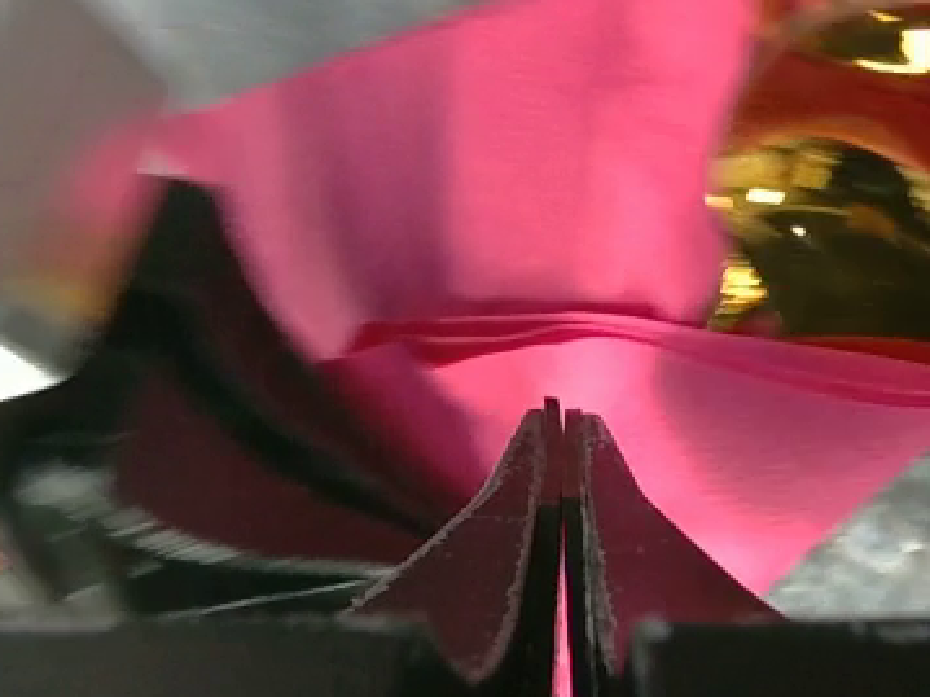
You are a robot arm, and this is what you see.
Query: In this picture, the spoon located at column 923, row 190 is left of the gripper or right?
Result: Right, no doubt.
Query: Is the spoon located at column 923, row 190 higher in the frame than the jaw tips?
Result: Yes.
